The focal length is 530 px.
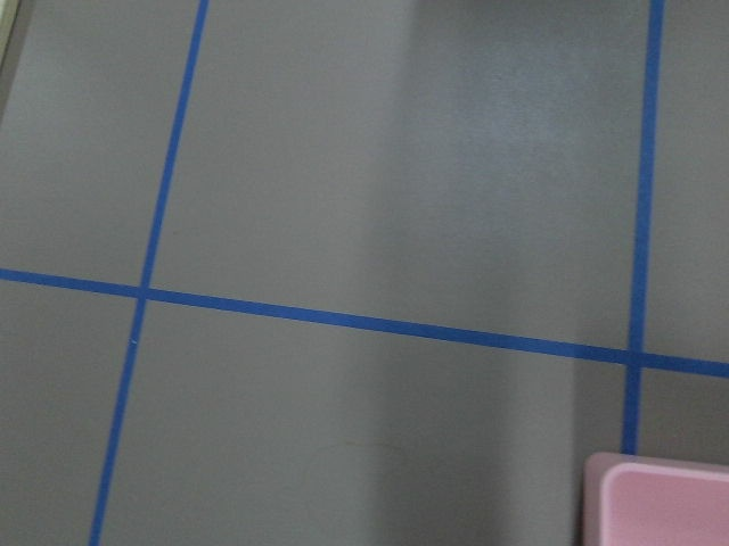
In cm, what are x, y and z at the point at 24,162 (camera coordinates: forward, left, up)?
(52.7, 34.3, 11.0)

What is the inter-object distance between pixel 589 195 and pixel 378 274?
172 millimetres

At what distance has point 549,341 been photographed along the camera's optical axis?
0.39 meters

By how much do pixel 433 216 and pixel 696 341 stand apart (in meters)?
0.21

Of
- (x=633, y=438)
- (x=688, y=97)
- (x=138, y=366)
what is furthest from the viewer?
(x=138, y=366)

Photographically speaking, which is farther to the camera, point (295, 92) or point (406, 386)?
point (295, 92)

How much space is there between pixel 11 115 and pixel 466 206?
1.557 ft

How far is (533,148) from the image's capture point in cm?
41.3

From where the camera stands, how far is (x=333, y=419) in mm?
414

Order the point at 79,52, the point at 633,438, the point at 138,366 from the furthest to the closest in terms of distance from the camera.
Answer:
the point at 79,52
the point at 138,366
the point at 633,438

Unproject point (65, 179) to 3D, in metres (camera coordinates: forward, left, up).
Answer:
(0.512, 0.292, 0.090)

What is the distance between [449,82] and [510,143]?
2.96 inches

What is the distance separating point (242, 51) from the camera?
491mm

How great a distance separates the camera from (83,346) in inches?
18.74

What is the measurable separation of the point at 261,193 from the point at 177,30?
0.20 m

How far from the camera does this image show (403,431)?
400 millimetres

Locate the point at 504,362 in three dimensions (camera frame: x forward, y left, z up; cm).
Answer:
(39.2, -10.3, -6.8)

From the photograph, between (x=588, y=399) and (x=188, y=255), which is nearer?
(x=588, y=399)

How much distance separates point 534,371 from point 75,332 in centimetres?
40.0

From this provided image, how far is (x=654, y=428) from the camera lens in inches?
14.21

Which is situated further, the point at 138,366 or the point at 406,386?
the point at 138,366

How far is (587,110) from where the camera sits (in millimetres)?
409

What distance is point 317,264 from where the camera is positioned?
438 millimetres
